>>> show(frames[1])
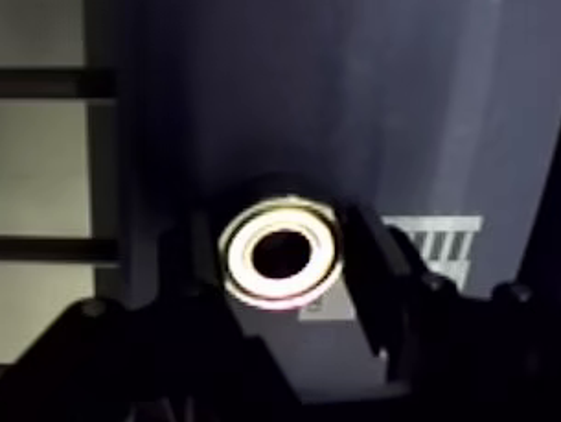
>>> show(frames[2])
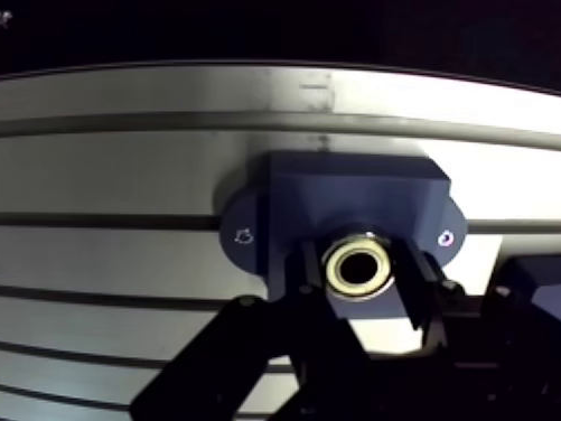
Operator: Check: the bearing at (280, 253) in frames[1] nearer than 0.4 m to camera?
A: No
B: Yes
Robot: B
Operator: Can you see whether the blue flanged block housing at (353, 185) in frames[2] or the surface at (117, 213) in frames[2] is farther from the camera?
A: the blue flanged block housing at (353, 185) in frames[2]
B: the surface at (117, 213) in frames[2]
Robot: B
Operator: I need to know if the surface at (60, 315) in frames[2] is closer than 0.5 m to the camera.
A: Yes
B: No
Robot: A
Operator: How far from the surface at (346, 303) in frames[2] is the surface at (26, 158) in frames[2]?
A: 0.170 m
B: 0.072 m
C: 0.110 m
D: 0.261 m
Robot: A
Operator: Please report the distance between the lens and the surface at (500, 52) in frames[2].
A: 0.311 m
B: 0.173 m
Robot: B
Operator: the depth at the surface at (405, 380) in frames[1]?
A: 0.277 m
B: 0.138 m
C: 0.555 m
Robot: B
